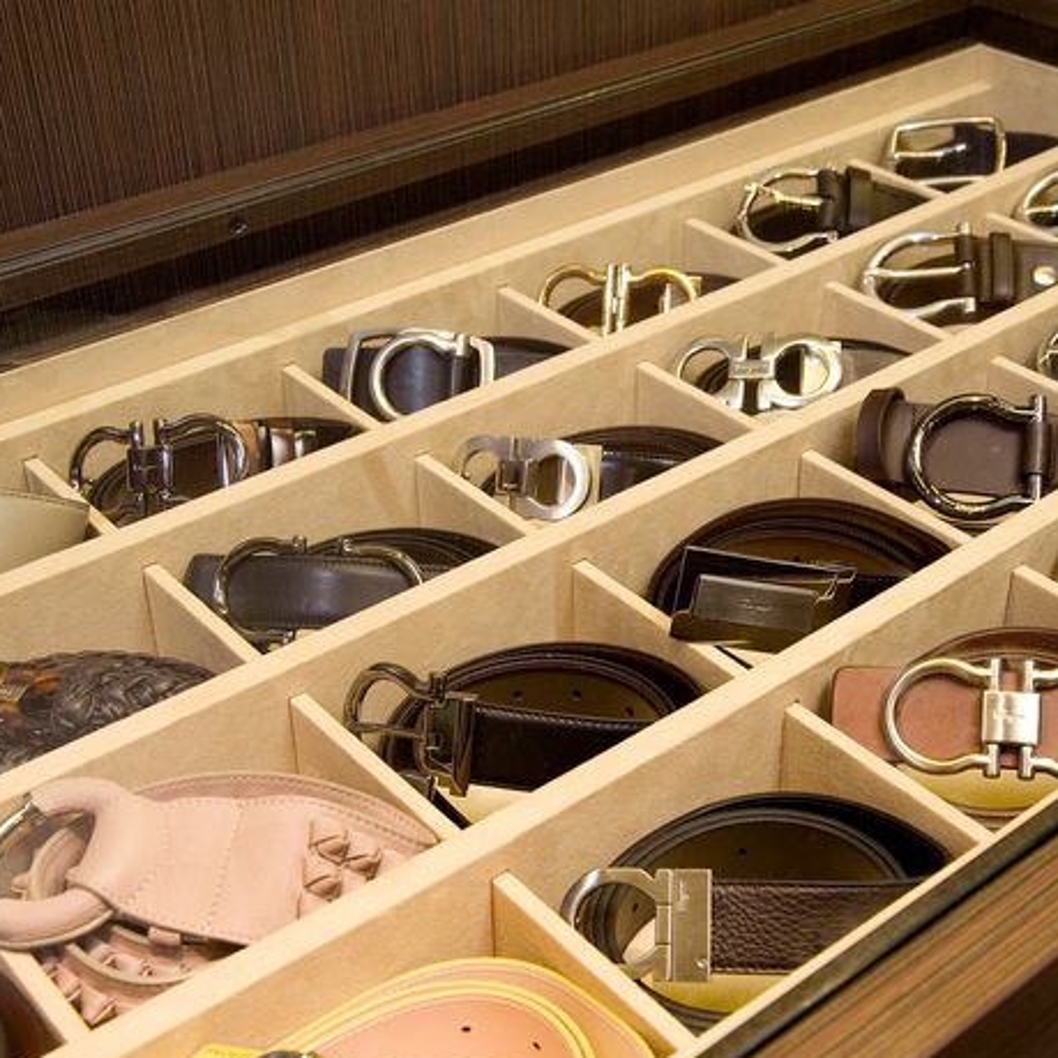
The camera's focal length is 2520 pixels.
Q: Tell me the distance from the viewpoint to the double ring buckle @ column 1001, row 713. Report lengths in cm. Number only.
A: 73.9
